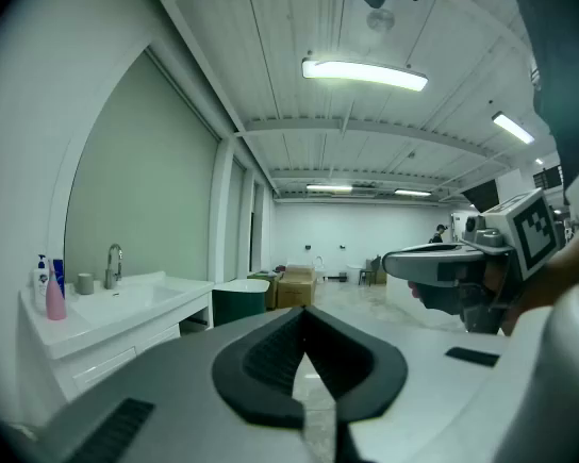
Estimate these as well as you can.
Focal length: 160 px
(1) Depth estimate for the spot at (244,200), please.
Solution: 2967 millimetres
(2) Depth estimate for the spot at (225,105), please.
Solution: 1588 millimetres
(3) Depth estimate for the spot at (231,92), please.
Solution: 1522 millimetres
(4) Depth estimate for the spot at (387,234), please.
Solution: 4595 millimetres
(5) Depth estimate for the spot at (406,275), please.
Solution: 146 millimetres
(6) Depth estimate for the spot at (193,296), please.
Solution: 845 millimetres
